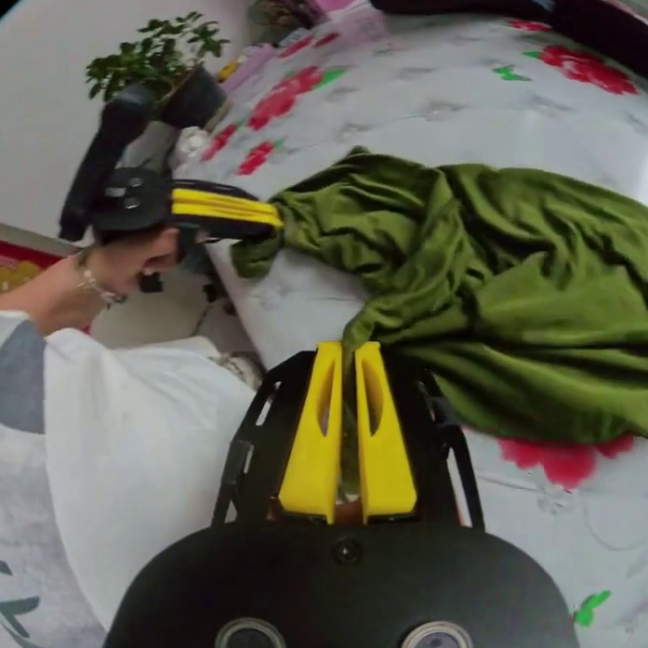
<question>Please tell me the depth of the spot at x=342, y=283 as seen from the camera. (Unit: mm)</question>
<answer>302 mm</answer>
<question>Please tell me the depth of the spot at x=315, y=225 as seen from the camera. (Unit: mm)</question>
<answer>314 mm</answer>
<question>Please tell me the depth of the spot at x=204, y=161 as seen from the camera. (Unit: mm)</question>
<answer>721 mm</answer>
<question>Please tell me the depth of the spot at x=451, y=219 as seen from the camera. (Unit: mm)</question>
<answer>214 mm</answer>
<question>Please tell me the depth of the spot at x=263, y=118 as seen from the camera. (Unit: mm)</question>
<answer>576 mm</answer>
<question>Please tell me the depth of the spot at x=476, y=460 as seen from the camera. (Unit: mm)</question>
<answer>183 mm</answer>
